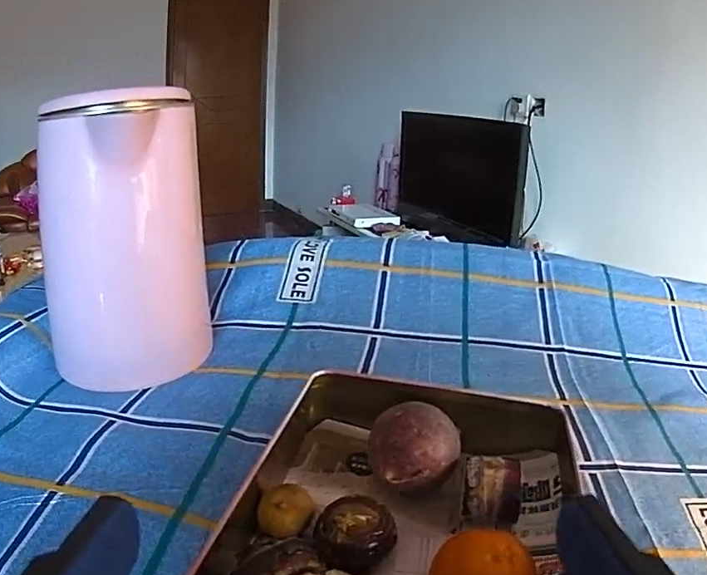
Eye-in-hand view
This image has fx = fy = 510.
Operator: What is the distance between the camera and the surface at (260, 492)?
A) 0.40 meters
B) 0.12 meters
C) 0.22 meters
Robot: C
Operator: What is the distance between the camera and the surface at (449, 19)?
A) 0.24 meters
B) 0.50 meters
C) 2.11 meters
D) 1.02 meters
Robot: C
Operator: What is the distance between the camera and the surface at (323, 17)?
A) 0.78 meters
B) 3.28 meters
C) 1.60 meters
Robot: B
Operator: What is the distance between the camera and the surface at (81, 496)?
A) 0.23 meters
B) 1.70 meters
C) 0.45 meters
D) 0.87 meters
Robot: A
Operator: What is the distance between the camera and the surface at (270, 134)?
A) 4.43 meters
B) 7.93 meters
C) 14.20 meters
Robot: A
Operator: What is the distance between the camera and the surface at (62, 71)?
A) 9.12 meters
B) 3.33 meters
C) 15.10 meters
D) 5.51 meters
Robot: B
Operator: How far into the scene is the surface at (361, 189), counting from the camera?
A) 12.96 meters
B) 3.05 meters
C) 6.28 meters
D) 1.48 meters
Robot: B
